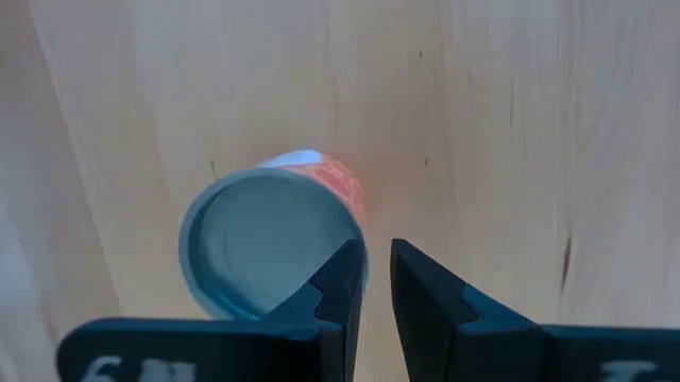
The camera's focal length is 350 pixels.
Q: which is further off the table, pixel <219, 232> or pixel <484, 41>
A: pixel <219, 232>
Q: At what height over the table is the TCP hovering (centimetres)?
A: 6.2
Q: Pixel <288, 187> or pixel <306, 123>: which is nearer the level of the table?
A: pixel <306, 123>
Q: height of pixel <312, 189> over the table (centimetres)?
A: 4.5
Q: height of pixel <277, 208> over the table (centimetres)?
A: 4.6
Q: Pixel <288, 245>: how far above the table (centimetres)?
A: 4.6
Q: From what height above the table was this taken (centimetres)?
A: 16.5
